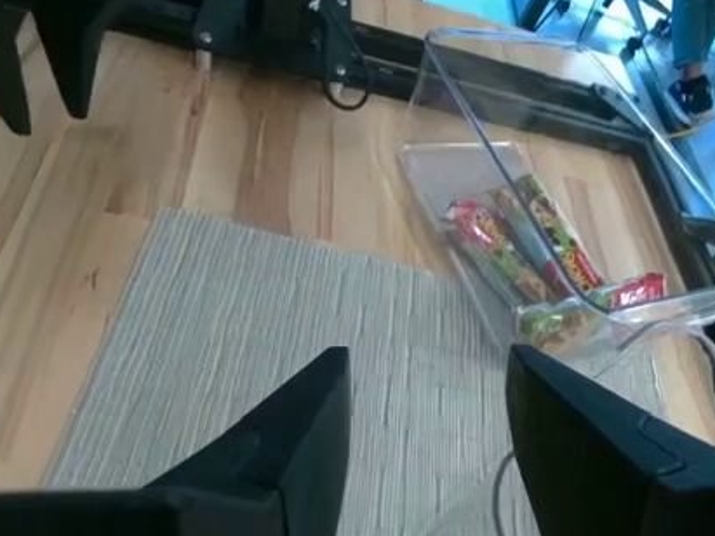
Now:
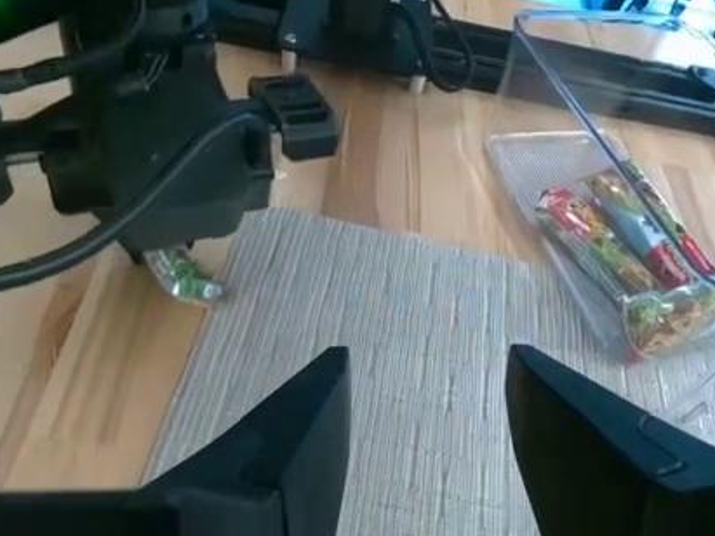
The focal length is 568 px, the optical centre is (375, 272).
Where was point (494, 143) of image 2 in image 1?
[407, 153]
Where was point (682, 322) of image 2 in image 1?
[570, 332]
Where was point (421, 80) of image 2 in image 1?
[338, 87]
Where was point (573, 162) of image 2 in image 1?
[480, 174]
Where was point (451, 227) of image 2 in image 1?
[361, 235]
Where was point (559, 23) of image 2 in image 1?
[471, 40]
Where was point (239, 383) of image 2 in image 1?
[142, 394]
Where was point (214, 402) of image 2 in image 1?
[116, 414]
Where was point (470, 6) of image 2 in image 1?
[390, 11]
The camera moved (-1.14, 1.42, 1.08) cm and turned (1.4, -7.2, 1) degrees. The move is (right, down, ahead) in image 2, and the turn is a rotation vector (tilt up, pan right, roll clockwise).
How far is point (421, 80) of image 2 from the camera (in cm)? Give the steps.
Match in image 1: (338, 87)
Lens distortion: small
Without the rotation = (338, 87) rotated by (-1.4, 7.2, -1) degrees = (406, 102)
Shift in y = 102 - 80 = 22 px
Pixels from centre = 102 - 272 = -170 px
Depth = (focal length · move down - pixels from centre · move ahead) / shift = (568 · 1.42 - (-170) · 1.08) / 22 = (806.56 - (-183.6)) / 22 = 990.16 / 22 = 45.0 cm
